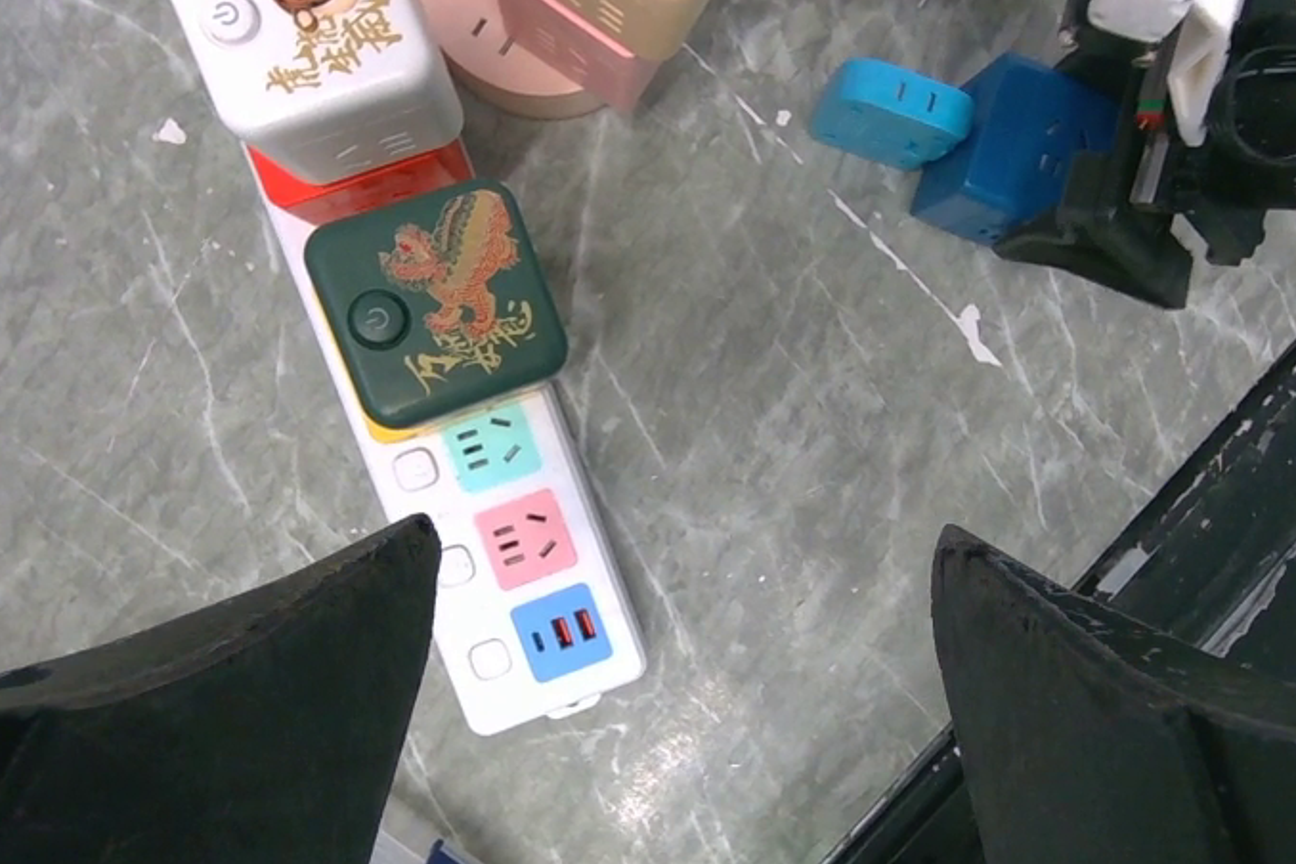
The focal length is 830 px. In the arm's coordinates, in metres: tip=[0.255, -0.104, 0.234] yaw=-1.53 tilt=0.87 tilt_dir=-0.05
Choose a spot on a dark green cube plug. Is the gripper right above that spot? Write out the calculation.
Dark green cube plug: pixel (425, 268)
Spot straight below the gripper: (650, 467)
Error right in the picture ≈ -0.064 m
Error up in the picture ≈ 0.060 m
Picture right, in the arm's axes = (cos(yaw), sin(yaw)) = (cos(-1.53), sin(-1.53)) = (0.041, -0.999)
Picture up, in the arm's axes = (-sin(yaw), cos(yaw)) = (0.999, 0.041)
Move = error right × picture right + error up × picture up = -0.064 × (0.041, -0.999) + 0.060 × (0.999, 0.041) = (0.057, 0.066) m
Target = tip + move = (0.255, -0.104) + (0.057, 0.066) = (0.312, -0.038) m
Distance to move = √(0.057² + 0.066²) = 0.087 m
Lined up (within 0.02 m)? 0.087 ≥ 0.02, so no
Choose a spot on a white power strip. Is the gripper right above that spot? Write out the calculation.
White power strip: pixel (538, 637)
Spot straight below the gripper: (650, 467)
Error right in the picture ≈ -0.048 m
Error up in the picture ≈ -0.070 m
Picture right, in the arm's axes = (cos(yaw), sin(yaw)) = (cos(-1.53), sin(-1.53)) = (0.041, -0.999)
Picture up, in the arm's axes = (-sin(yaw), cos(yaw)) = (0.999, 0.041)
Move = error right × picture right + error up × picture up = -0.048 × (0.041, -0.999) + (-0.070) × (0.999, 0.041) = (-0.072, 0.045) m
Target = tip + move = (0.255, -0.104) + (-0.072, 0.045) = (0.183, -0.059) m
Distance to move = √((-0.072)² + 0.045²) = 0.085 m
Lined up (within 0.02 m)? 0.085 ≥ 0.02, so no
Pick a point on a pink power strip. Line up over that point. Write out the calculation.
Pink power strip: pixel (549, 29)
Spot straight below the gripper: (650, 467)
Error right in the picture ≈ -0.040 m
Error up in the picture ≈ 0.157 m
Picture right, in the arm's axes = (cos(yaw), sin(yaw)) = (cos(-1.53), sin(-1.53)) = (0.041, -0.999)
Picture up, in the arm's axes = (-sin(yaw), cos(yaw)) = (0.999, 0.041)
Move = error right × picture right + error up × picture up = -0.040 × (0.041, -0.999) + 0.157 × (0.999, 0.041) = (0.155, 0.046) m
Target = tip + move = (0.255, -0.104) + (0.155, 0.046) = (0.410, -0.058) m
Distance to move = √(0.155² + 0.046²) = 0.162 m
Lined up before moving (within 0.02 m)? 0.162 ≥ 0.02, so no
